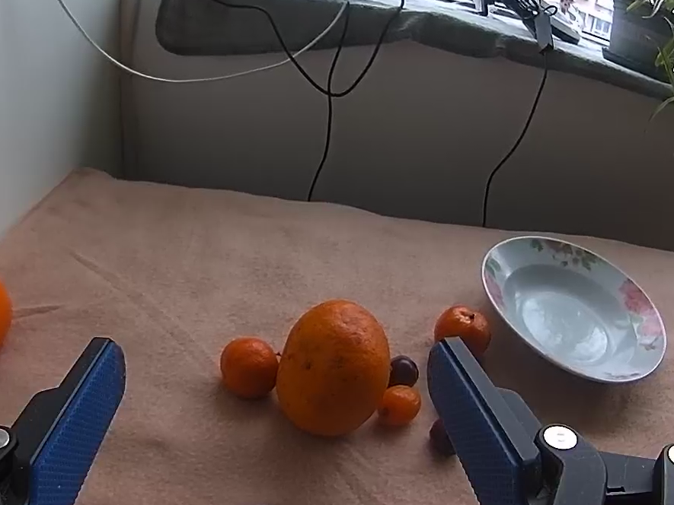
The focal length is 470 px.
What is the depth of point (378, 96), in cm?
54.8
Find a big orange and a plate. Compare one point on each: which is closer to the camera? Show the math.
Big orange: pixel (333, 370), depth ~ 22.1 cm
Plate: pixel (558, 294), depth ~ 36.3 cm
Depths: 22.1 < 36.3
Closer: big orange
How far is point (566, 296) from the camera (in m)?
0.361
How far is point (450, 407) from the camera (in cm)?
9.6
